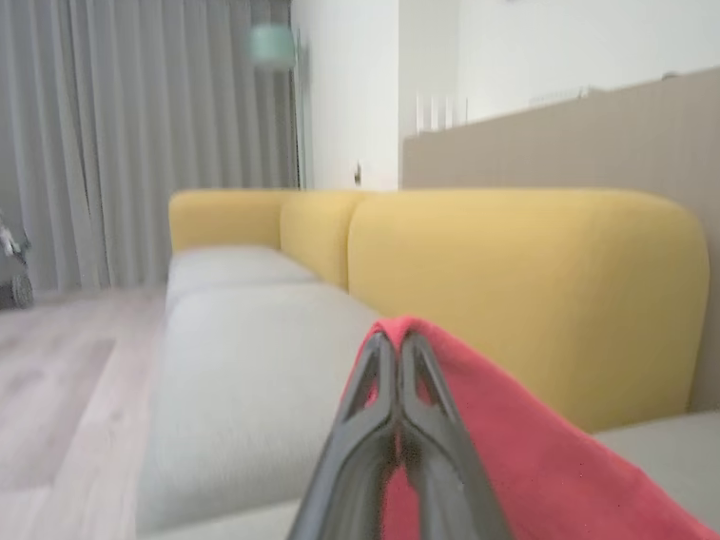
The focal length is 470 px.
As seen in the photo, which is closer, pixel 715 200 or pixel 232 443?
pixel 232 443

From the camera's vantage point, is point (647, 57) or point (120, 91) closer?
point (647, 57)

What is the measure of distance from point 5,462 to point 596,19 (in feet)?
6.61

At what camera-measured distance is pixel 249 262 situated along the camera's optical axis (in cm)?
215.9

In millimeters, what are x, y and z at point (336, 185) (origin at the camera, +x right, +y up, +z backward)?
(-137, 503, -2863)

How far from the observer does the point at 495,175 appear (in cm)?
137.5

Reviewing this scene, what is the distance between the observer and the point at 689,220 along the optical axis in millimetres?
726

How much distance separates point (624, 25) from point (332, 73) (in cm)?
185.7

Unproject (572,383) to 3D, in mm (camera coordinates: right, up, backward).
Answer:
(337, -180, -703)

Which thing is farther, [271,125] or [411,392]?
[271,125]

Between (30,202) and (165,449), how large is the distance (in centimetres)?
334.3

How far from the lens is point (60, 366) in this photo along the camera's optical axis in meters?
1.90

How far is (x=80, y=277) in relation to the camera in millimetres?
3430

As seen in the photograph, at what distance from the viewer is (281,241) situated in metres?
2.85

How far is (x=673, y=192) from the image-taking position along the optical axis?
838 millimetres

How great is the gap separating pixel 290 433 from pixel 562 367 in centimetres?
43.2

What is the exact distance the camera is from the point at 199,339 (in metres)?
1.04
